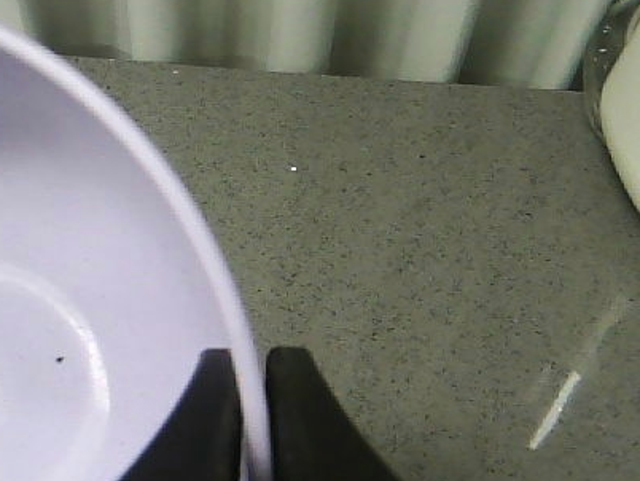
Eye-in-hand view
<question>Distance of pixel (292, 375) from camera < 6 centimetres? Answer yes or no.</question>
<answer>No.</answer>
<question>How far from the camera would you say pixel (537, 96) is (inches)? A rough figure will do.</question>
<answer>28</answer>
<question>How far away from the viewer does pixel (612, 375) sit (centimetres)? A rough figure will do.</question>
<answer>54</answer>
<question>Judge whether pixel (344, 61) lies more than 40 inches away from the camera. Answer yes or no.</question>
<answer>No.</answer>
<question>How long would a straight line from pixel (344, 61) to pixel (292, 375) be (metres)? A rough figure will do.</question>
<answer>0.64</answer>
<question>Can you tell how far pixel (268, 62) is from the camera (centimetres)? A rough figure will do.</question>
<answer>70</answer>
